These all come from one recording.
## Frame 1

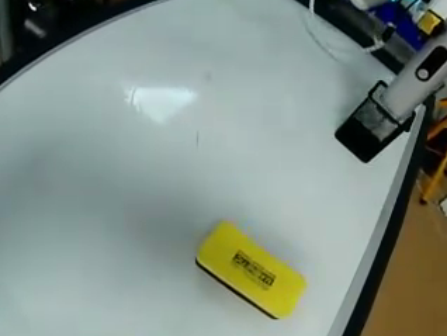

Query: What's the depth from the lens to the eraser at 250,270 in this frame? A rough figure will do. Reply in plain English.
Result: The distance from the camera to the eraser at 250,270 is 27 centimetres.
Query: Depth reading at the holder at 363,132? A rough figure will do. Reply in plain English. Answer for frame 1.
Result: The camera is separated from the holder at 363,132 by 40 centimetres.
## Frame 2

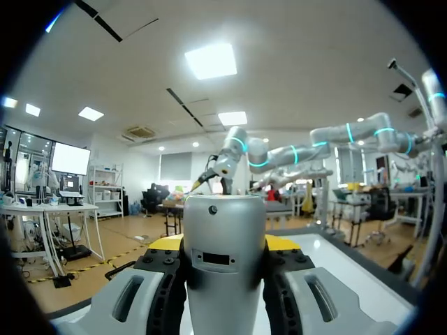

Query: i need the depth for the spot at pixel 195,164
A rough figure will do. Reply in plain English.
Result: The spot at pixel 195,164 lies at roughly 537 centimetres from the camera.
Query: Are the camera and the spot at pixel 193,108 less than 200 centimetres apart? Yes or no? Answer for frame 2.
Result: no
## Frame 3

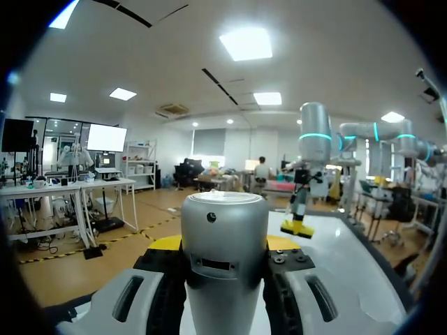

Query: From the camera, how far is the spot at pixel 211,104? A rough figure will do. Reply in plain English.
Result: In this image, the depth of the spot at pixel 211,104 is roughly 376 centimetres.
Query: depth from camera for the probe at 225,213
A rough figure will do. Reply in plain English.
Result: The probe at 225,213 appears at a camera distance of 7 centimetres.
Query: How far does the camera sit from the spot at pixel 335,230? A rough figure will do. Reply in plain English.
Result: The range from the camera to the spot at pixel 335,230 is 49 centimetres.
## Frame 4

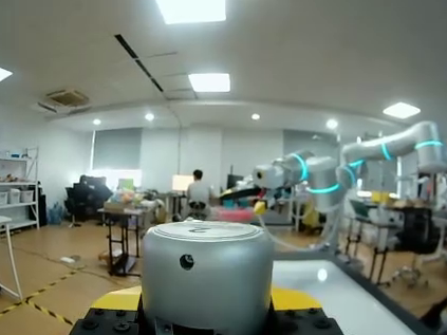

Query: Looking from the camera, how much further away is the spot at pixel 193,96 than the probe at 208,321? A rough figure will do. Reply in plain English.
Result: Along the optical axis, the spot at pixel 193,96 is offset behind the probe at 208,321 by 397 centimetres.
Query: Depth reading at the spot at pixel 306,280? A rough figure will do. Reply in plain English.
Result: The z-distance from the camera to the spot at pixel 306,280 is 59 centimetres.
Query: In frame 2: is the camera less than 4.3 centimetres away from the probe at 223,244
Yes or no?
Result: no
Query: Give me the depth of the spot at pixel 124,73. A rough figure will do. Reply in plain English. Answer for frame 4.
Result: The z-distance from the camera to the spot at pixel 124,73 is 287 centimetres.
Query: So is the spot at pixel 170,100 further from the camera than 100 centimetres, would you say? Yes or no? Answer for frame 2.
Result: yes
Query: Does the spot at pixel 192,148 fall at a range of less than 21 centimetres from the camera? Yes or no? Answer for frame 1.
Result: no
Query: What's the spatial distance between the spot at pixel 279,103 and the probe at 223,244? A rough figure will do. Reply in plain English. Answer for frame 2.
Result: The 3D distance between the spot at pixel 279,103 and the probe at 223,244 comes to 313 centimetres.
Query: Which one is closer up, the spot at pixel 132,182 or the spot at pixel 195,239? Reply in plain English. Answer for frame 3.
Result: Comparing the spot at pixel 132,182 with the spot at pixel 195,239, the nearer to the camera is the spot at pixel 195,239.
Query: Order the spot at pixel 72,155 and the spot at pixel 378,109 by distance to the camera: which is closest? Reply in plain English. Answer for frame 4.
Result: Comparing the spot at pixel 72,155 with the spot at pixel 378,109, the nearer to the camera is the spot at pixel 378,109.
